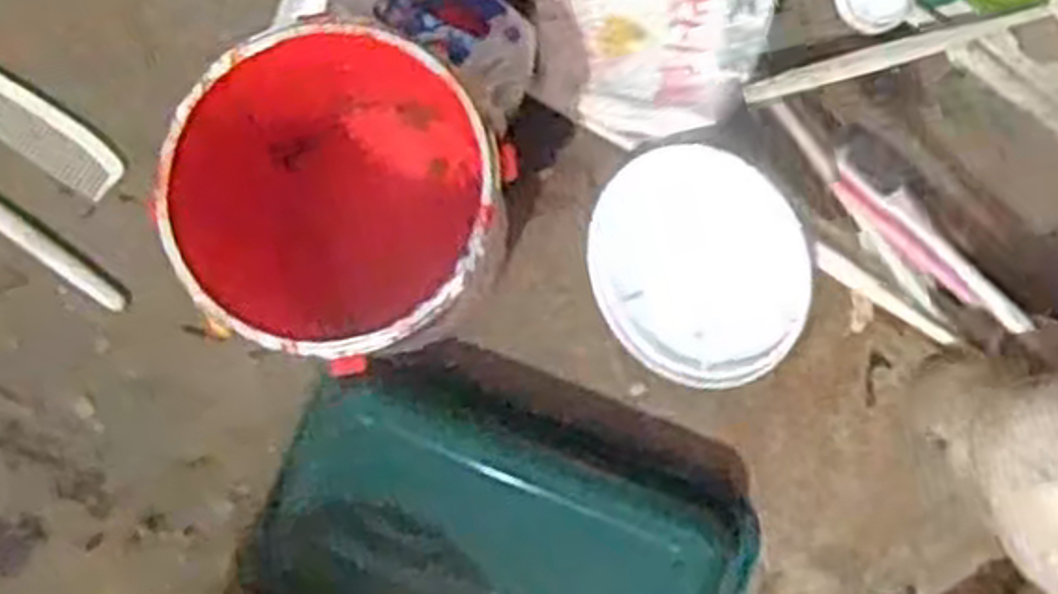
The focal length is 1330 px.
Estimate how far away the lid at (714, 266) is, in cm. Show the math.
Edge pixels: (703, 144), (703, 390)
Physical size ≈ 9.7 cm
Size in the image = 390 - 144 = 246 px
Distance from the camera = focal length · physical size / size in the image = 1330 · 9.7 / 246 = 52.4 cm
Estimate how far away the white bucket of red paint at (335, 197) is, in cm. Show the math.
Edge pixels: (156, 172), (517, 172)
Physical size ≈ 13.4 cm
Size in the image = 517 - 156 = 361 px
Distance from the camera = focal length · physical size / size in the image = 1330 · 13.4 / 361 = 49.4 cm
